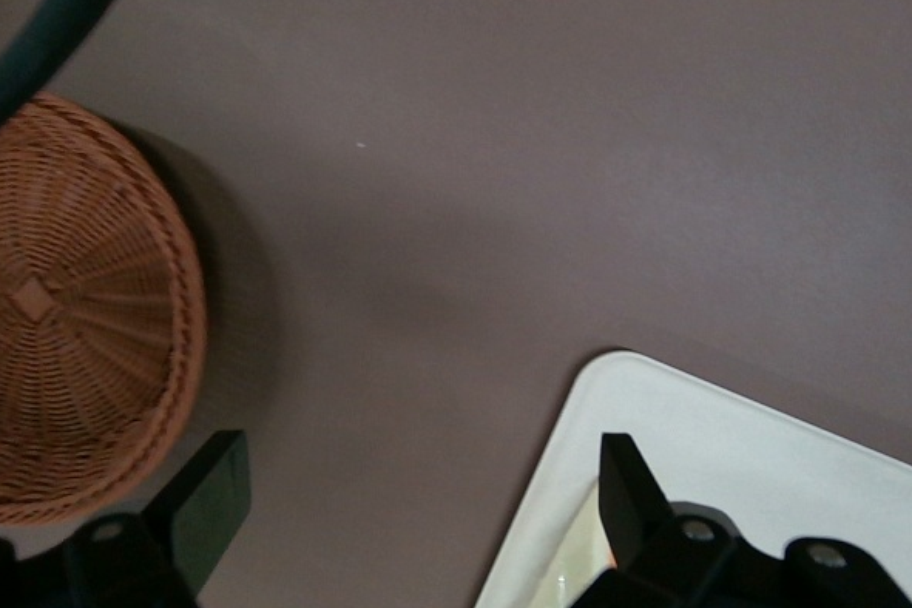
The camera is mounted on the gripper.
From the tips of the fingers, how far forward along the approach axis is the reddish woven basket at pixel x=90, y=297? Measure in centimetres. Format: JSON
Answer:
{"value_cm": 25.3}
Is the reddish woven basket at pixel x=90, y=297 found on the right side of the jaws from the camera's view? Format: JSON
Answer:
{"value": false}
